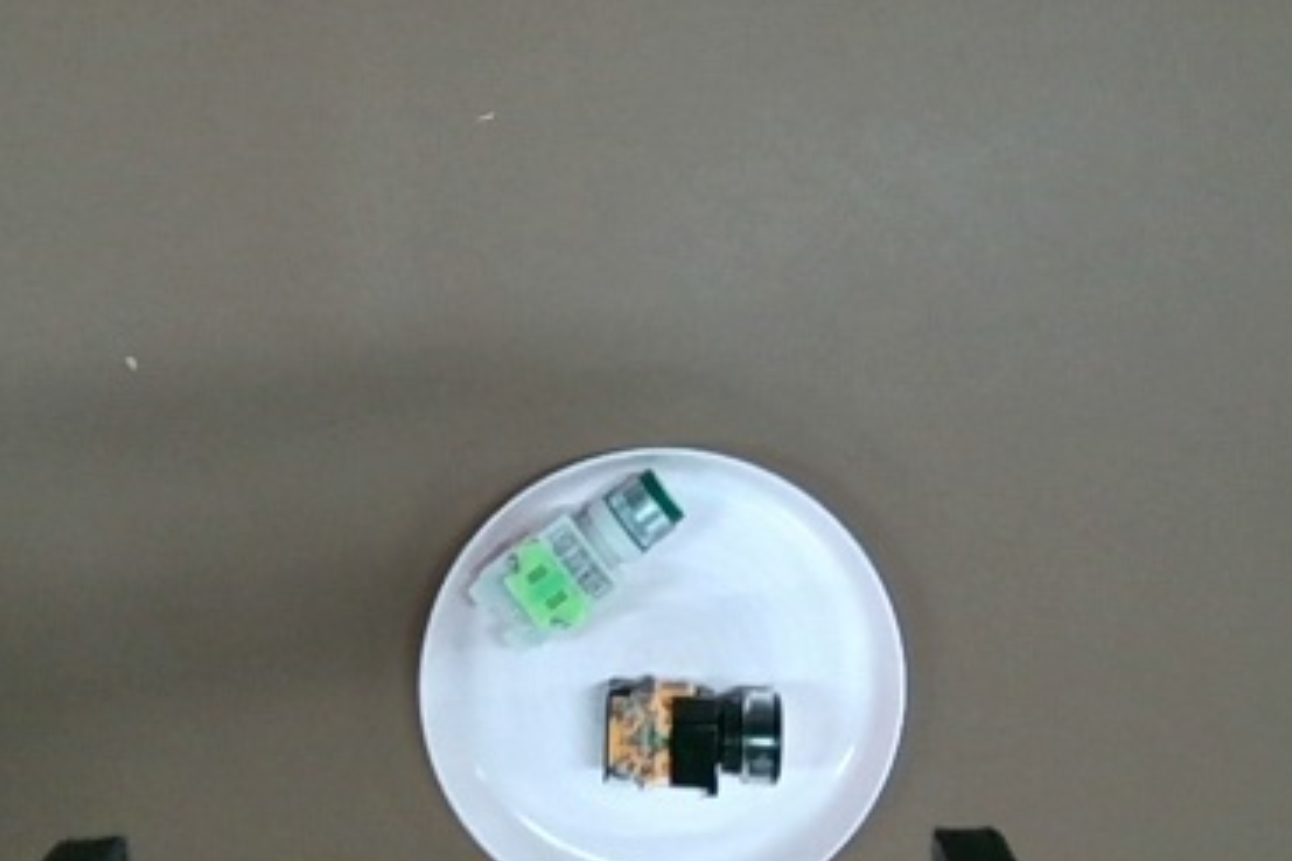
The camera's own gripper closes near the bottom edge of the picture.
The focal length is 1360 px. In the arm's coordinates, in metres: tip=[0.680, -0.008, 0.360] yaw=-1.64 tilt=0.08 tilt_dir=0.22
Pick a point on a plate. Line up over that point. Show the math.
Plate: pixel (758, 596)
Going straight down, the gripper lands at: (605, 489)
Gap right in the picture ≈ 0.058 m
Gap up in the picture ≈ -0.044 m
Picture right, in the arm's axes = (cos(yaw), sin(yaw)) = (cos(-1.64), sin(-1.64)) = (-0.069, -0.998)
Picture up, in the arm's axes = (-sin(yaw), cos(yaw)) = (0.998, -0.069)
Move = gap right × picture right + gap up × picture up = 0.058 × (-0.069, -0.998) + (-0.044) × (0.998, -0.069) = (-0.048, -0.055) m
New position = tip + move = (0.680, -0.008) + (-0.048, -0.055) = (0.632, -0.063) m
Length of the move = √((-0.048)² + (-0.055)²) = 0.073 m
Lined up already (within 0.02 m)? 0.073 ≥ 0.02, so no
